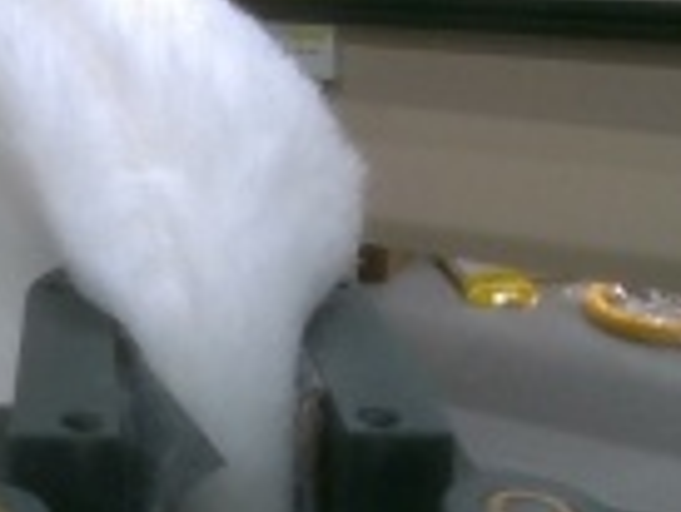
Which lies at the greater depth: point (96, 32) or point (489, 226)?
point (489, 226)
how far away is point (136, 340) from the camera in this shot
Answer in cm. No need to be exact. Leave out the unit.
9
Is point (171, 280) less than 20 centimeters out from the lens? Reply YES or NO.
YES
Which sits in front relative to the camera, point (459, 57) or point (226, 454)?
point (226, 454)
Tell me the distance from the viewpoint to point (549, 101). Answer in cm. No need to be exact. Leave out the unit.
152
